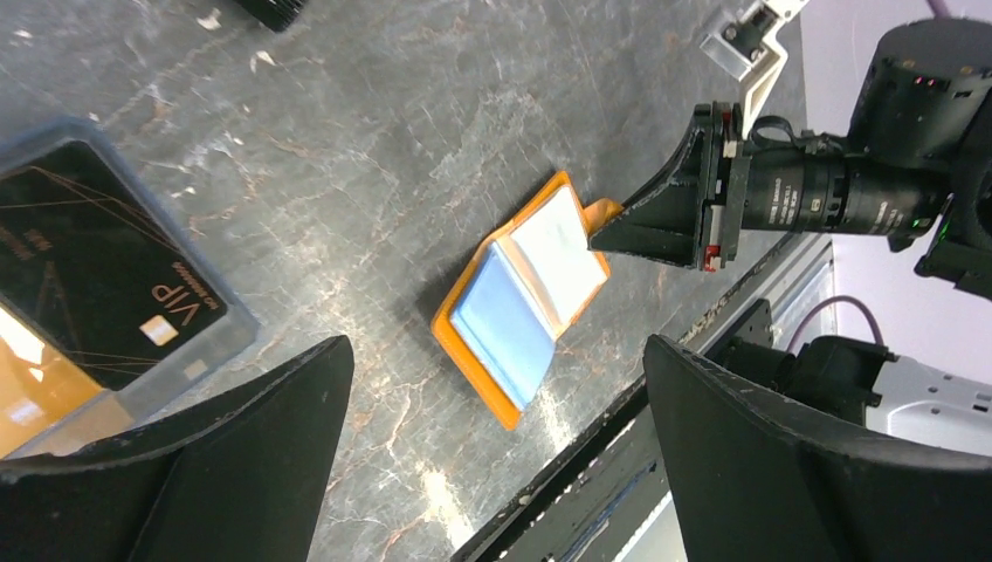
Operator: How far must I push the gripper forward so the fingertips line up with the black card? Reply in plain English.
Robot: Roughly 4.5cm.
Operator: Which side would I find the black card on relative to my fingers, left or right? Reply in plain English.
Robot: Confirmed: left.
